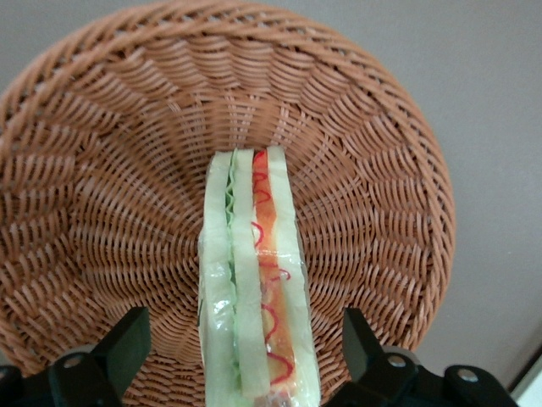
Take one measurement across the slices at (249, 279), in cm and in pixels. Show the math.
True span ≈ 5.3 cm
Opposite edges: (200, 284), (306, 275)
Span in the image = √((306 - 200)² + (284 - 275)²) = 106 px
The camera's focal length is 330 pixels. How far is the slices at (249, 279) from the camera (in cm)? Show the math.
Distance from the camera = focal length · true span / span in the image = 330 · 5.3 / 106 = 16.5 cm
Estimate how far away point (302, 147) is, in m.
0.223
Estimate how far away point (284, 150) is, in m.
0.223
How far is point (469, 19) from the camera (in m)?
0.217
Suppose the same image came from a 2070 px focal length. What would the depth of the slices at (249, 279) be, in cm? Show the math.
Distance from the camera = focal length · true span / span in the image = 2070 · 5.3 / 106 = 103.5 cm
